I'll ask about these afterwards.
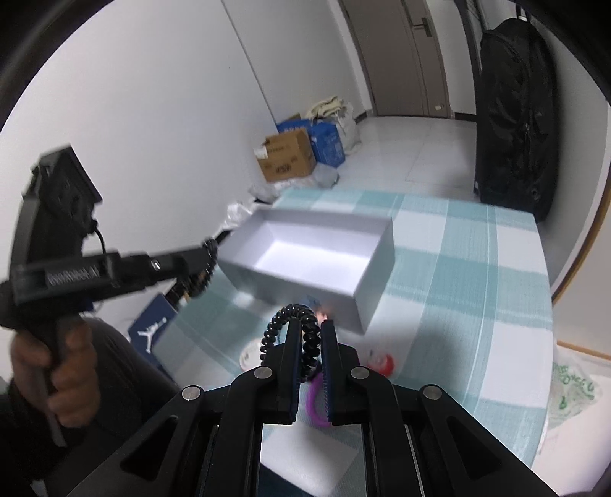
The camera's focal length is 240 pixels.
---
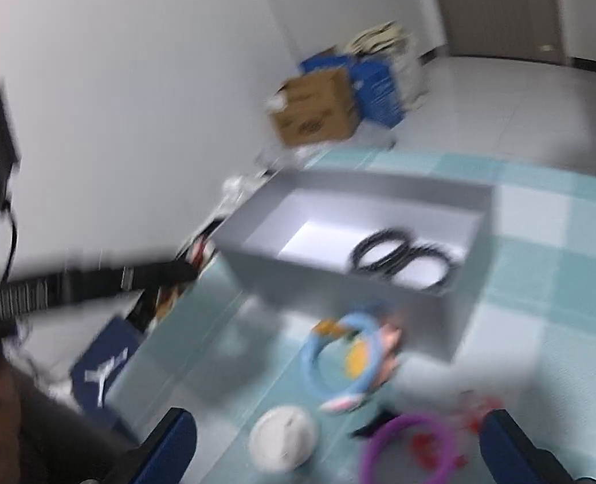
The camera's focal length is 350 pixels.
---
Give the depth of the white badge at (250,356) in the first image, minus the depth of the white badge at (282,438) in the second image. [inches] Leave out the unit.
2.2
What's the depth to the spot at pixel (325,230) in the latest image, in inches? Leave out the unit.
12.5
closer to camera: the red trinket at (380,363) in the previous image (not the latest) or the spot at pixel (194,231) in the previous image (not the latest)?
red trinket at (380,363) in the previous image (not the latest)
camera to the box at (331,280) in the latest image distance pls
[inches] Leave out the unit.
7.6
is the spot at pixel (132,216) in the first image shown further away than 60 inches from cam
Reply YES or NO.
NO
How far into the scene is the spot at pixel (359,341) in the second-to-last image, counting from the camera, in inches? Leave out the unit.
8.0
